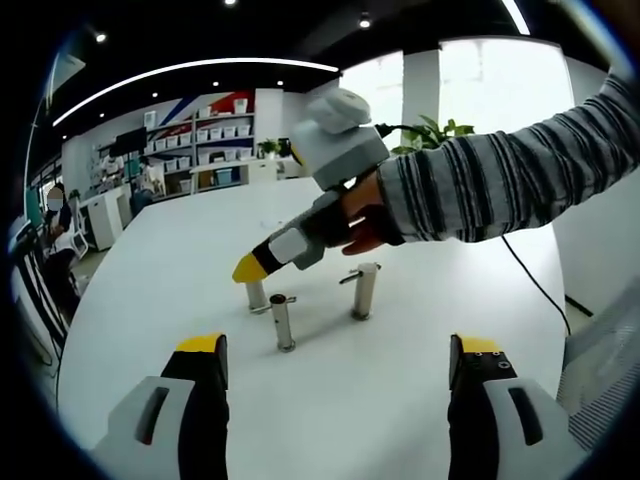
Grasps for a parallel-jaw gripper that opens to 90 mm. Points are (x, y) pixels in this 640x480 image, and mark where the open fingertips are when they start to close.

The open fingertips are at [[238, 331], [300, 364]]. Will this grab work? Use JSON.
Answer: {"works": false, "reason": "misses"}

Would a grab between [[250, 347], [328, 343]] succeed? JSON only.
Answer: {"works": false, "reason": "misses"}

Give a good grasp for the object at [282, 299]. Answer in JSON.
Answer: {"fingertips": [[266, 317], [295, 335]]}

